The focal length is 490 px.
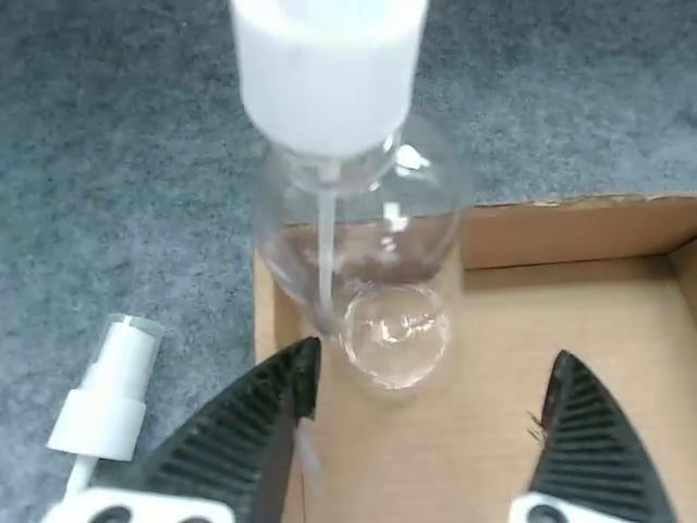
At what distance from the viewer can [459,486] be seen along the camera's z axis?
15.4cm

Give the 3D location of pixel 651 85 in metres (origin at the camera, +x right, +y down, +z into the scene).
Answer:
(0.128, -0.078, 0.216)

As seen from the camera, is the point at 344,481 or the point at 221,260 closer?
the point at 344,481

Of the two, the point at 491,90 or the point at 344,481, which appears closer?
the point at 344,481

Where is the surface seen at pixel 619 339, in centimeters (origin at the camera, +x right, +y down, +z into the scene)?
(9.0, 2.7, 17.2)

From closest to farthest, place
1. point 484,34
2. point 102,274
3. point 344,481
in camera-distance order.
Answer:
1. point 344,481
2. point 102,274
3. point 484,34

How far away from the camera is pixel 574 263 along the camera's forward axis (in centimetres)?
18.1

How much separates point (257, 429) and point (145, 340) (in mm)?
77

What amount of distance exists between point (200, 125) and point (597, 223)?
15.2cm

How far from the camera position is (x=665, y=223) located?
0.159 metres

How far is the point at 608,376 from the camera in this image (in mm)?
168

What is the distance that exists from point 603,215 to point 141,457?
0.162 metres

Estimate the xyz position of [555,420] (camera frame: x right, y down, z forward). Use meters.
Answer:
(0.038, 0.031, 0.096)

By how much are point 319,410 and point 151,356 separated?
0.056 meters

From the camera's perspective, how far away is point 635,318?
0.175 meters

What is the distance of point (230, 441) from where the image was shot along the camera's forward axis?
0.294 feet

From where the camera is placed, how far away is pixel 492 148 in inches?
7.91

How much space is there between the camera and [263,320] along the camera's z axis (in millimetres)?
132

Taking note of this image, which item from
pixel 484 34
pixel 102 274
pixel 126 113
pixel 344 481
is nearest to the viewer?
pixel 344 481

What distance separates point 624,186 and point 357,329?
0.402 ft

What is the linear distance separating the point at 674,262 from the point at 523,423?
84mm

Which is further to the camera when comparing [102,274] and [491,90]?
[491,90]

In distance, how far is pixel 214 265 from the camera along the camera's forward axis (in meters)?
0.178
